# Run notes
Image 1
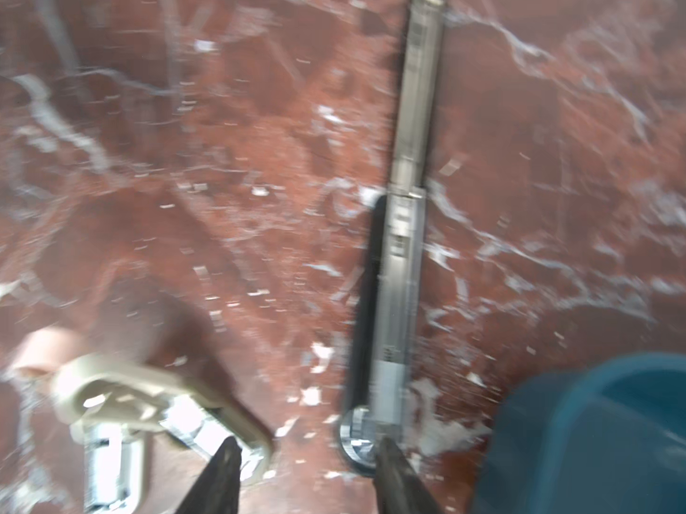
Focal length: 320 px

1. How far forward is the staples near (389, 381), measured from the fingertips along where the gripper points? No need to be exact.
Looking down the gripper's axis, the fingertips are behind the staples near (389, 381) by 5 cm.
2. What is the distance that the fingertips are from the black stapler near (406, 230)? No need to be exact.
Distance from the fingertips to the black stapler near (406, 230): 12 cm.
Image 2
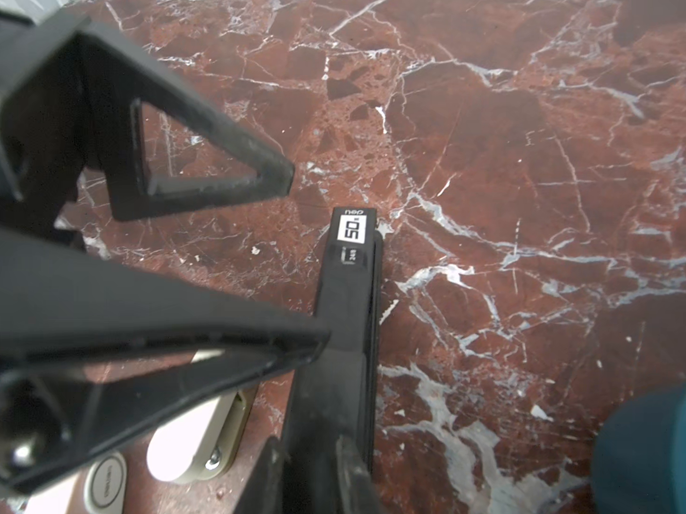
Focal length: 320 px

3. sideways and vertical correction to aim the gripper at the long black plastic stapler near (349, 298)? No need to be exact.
Aiming the tool tip at the long black plastic stapler near (349, 298) without moving forward requires 2 cm right and 2 cm up.
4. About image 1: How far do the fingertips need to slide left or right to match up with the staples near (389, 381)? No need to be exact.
The off-center distance of the staples near (389, 381) from the gripper centerline is 4 cm right.
